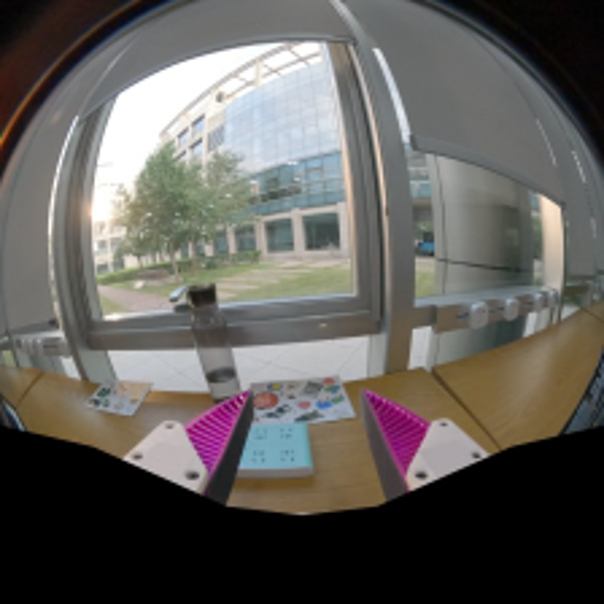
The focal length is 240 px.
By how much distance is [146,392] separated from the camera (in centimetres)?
45.9

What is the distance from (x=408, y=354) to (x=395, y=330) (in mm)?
78

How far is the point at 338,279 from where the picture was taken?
565 millimetres

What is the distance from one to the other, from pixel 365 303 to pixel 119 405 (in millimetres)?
655

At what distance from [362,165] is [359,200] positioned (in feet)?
0.28

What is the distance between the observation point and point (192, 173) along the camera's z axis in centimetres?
49.0

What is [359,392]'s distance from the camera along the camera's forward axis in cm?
45.6

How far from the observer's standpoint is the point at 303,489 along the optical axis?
0.24 meters

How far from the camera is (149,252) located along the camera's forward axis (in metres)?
0.54

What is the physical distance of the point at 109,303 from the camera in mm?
552

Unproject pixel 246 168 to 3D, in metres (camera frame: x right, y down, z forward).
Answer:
(-0.136, -0.323, 0.498)

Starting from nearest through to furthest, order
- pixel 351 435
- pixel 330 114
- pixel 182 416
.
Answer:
pixel 351 435 < pixel 182 416 < pixel 330 114

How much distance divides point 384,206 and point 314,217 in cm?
17.0

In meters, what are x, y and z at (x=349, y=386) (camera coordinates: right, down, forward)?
(0.101, 0.185, 0.479)

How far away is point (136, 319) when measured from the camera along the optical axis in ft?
1.72

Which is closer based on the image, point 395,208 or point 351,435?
point 351,435

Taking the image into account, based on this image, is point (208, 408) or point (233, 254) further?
point (233, 254)

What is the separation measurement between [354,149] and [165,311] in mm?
617

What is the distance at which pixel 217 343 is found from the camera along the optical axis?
1.331 feet

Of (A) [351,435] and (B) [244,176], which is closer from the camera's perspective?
(A) [351,435]

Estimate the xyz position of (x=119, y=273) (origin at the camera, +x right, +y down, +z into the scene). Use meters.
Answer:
(-0.548, -0.083, 0.544)

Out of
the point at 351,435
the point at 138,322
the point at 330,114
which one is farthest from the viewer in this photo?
the point at 138,322

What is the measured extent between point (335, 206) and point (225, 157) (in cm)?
30.5
